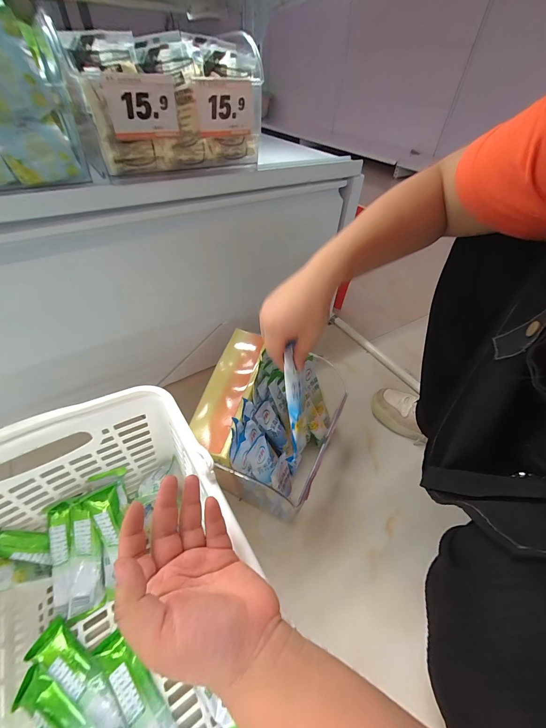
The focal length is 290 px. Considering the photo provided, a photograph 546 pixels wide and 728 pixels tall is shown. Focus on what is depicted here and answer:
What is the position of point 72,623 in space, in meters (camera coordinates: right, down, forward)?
(-0.252, 0.327, 0.363)

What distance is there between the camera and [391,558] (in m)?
0.435

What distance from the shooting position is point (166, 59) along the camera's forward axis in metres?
0.354

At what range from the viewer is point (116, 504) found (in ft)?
1.242

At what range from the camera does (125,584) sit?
0.161 meters

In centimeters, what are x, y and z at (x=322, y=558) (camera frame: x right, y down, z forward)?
(7.6, 29.8, 44.1)

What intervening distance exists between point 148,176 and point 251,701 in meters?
0.538

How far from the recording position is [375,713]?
16.2cm

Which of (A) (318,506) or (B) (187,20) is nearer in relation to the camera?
(A) (318,506)

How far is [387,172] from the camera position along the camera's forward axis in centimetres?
179.5

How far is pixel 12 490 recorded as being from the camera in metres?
0.328

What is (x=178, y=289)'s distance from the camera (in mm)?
526

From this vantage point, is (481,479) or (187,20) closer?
(481,479)

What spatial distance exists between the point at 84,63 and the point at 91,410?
0.392 m

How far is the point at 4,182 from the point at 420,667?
2.484 feet

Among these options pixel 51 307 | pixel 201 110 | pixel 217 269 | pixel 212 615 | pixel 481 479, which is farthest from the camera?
pixel 217 269

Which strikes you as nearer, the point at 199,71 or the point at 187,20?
the point at 199,71

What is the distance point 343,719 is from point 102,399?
33.4cm

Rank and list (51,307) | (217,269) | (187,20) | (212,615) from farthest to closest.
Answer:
1. (187,20)
2. (217,269)
3. (51,307)
4. (212,615)

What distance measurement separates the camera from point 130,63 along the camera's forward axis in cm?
34.5

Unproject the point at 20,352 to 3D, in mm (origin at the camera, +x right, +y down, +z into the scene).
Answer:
(-389, -18, 445)

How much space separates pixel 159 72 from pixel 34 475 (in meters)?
0.502

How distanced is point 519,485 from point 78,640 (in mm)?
527
